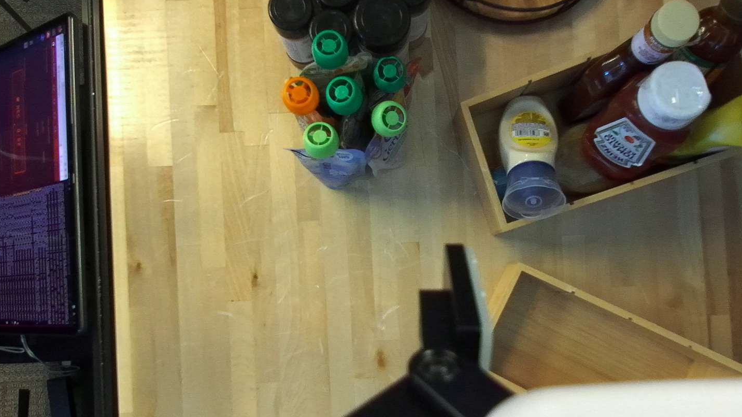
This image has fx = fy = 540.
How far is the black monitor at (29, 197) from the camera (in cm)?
64.4
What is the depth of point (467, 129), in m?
0.581
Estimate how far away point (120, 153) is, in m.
0.630
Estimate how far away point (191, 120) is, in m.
0.633
